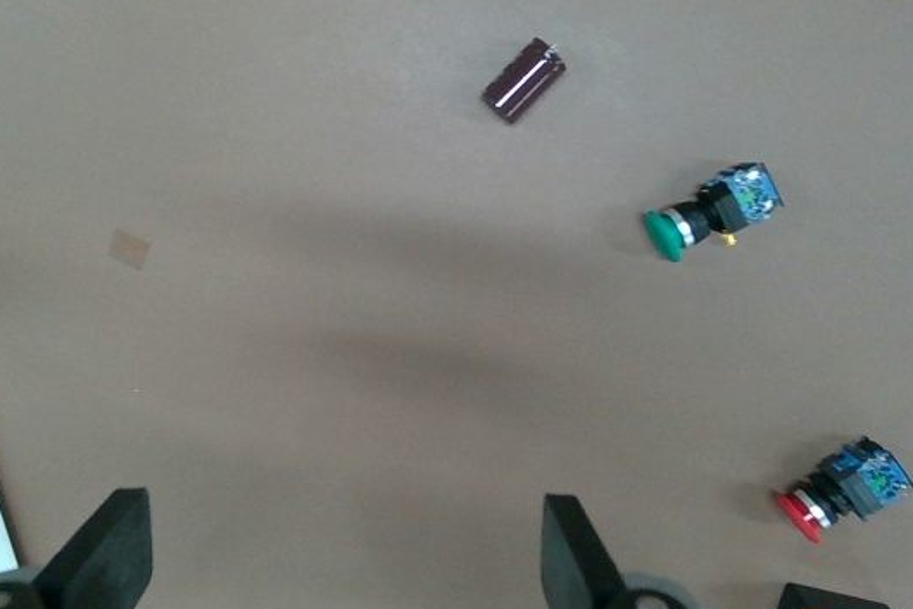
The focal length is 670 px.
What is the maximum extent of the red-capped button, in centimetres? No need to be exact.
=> 8
